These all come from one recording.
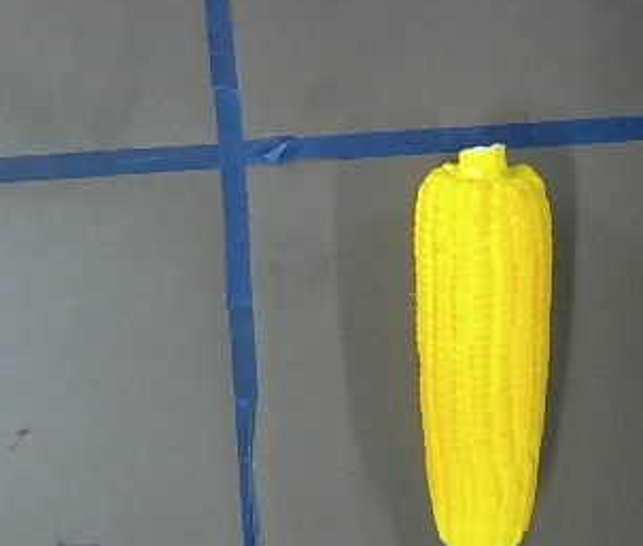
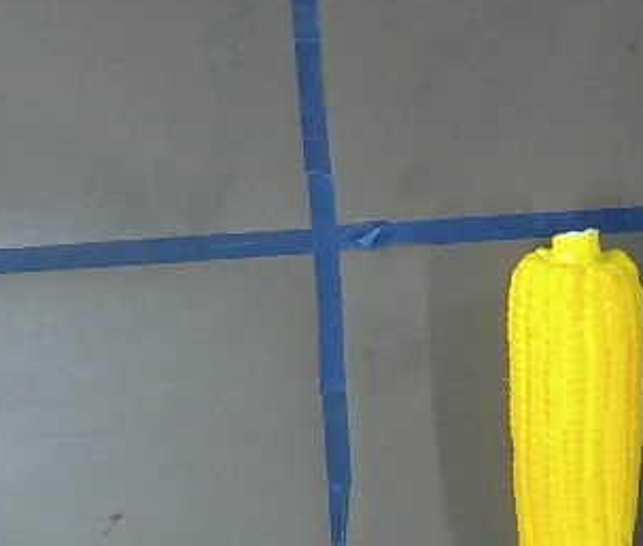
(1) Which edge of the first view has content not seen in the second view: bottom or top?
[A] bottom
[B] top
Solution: A
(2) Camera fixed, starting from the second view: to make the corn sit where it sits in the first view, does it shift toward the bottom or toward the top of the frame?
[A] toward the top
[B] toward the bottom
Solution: A
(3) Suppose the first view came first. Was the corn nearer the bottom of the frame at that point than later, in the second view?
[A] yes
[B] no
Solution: B
